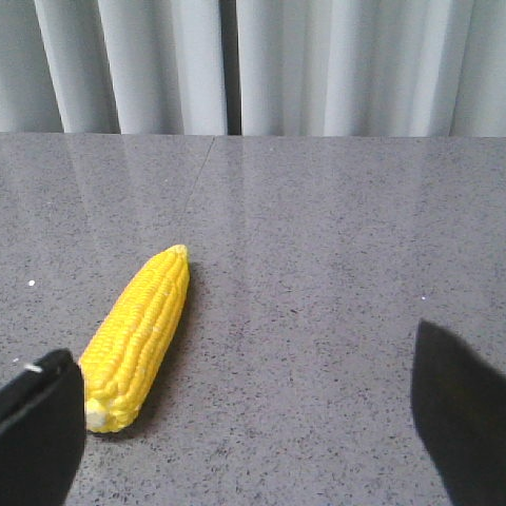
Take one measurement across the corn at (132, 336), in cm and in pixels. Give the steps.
Physical size ≈ 4.6 cm
Edge pixels: (103, 322), (165, 352)
Apparent size = √((165 − 103)² + (352 − 322)²) = 69 px
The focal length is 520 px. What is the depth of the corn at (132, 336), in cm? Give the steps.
Depth = focal length × physical size / apparent size = 520 × 4.6 / 69 = 34.7 cm
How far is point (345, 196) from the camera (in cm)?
57.0
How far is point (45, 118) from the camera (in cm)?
77.5
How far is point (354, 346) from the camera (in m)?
0.384
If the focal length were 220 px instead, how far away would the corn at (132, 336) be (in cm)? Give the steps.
Depth = focal length × physical size / apparent size = 220 × 4.6 / 69 = 14.7 cm
